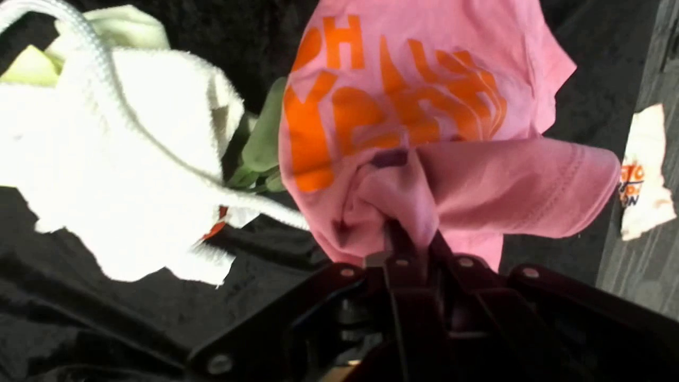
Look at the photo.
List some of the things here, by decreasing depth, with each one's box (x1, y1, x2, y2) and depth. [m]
1. white towel: [619, 104, 676, 241], 1.347 m
2. white towel: [0, 0, 308, 285], 0.283 m
3. white rope: [0, 0, 309, 230], 0.272 m

